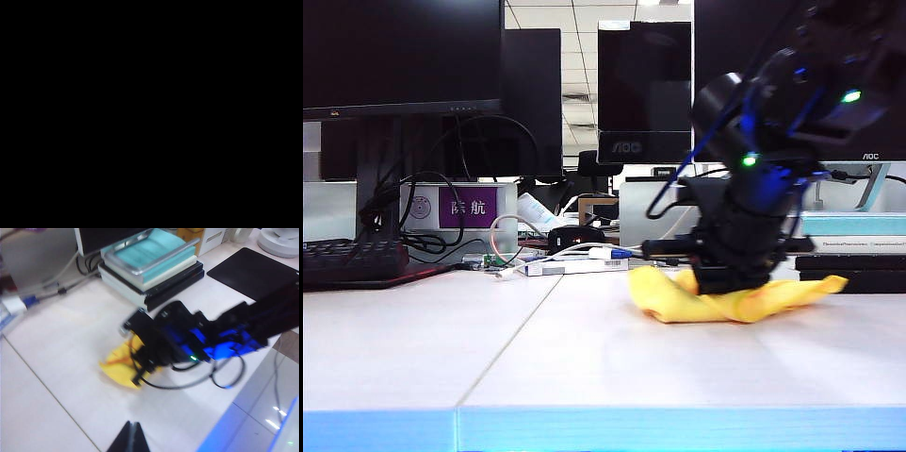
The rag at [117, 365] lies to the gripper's left.
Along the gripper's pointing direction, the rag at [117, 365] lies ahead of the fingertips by 31.4 centimeters.
